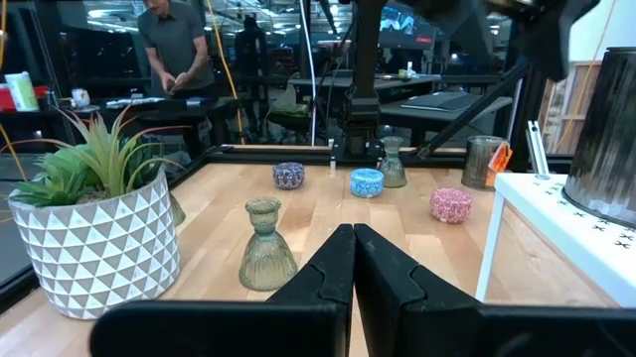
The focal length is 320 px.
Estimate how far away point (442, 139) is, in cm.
73.8
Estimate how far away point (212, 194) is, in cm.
61.5
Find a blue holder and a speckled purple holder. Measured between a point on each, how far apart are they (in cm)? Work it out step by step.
Blue holder: pixel (365, 182), depth ≈ 58.8 cm
Speckled purple holder: pixel (288, 170), depth ≈ 63.1 cm
Gap in the image plane ≈ 14.6 cm
Depth gap = 63.1 - 58.8 = 4.3 cm
Total distance = sqrt(gap in the image plane^2 + depth gap^2) = sqrt(14.6^2 + 4.3^2) = 15.2 cm
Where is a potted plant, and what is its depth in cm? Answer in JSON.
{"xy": [91, 211], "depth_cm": 28.2}
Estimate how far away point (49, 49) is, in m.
2.722
